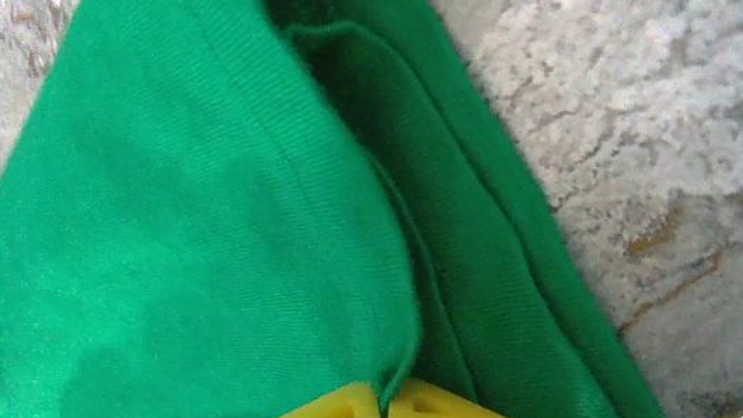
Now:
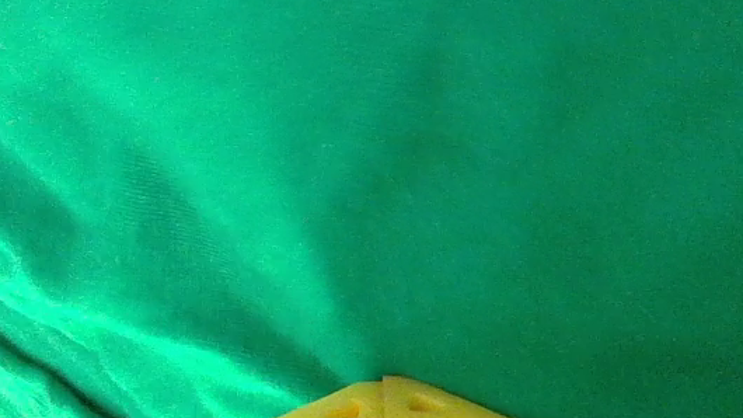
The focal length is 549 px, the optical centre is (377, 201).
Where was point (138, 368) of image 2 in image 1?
out of view
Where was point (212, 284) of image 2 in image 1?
out of view
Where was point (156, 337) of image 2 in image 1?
out of view
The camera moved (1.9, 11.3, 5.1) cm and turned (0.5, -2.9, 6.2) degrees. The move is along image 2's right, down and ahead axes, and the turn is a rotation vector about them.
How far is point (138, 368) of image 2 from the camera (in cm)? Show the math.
In image 1: out of view, so can't triangulate
Depth by eye ≈ 12.5 cm
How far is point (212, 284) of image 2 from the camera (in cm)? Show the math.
In image 1: out of view, so can't triangulate
Depth by eye ≈ 10.5 cm
